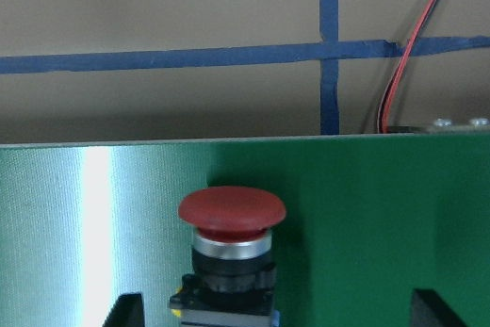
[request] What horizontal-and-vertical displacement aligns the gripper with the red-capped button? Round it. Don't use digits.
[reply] two centimetres left; three centimetres up
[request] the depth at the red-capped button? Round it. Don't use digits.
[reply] sixteen centimetres
